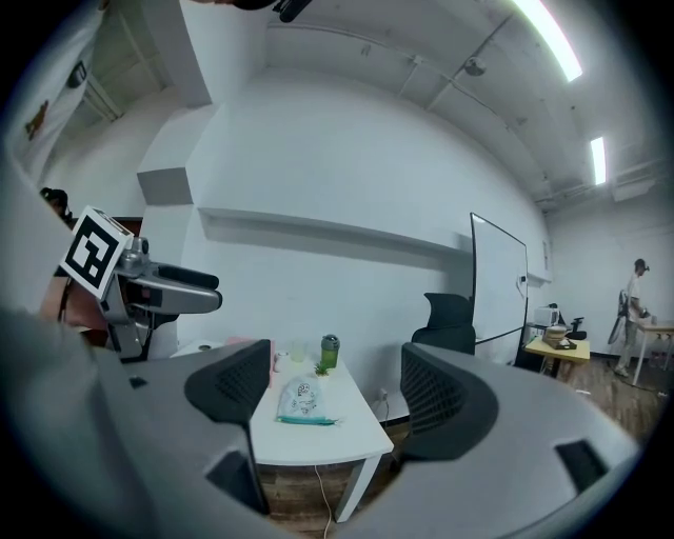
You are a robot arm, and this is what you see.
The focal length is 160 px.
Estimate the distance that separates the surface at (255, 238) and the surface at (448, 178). Somewhere around 149.0 cm.
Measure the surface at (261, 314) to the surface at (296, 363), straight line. They're about 34.8 cm apart.
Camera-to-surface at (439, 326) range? That's 62.0 cm.
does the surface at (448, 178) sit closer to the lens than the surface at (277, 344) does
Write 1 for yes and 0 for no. 0
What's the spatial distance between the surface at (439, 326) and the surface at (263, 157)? Straight line: 125.4 cm.
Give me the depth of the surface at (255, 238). Around 86.0 cm.
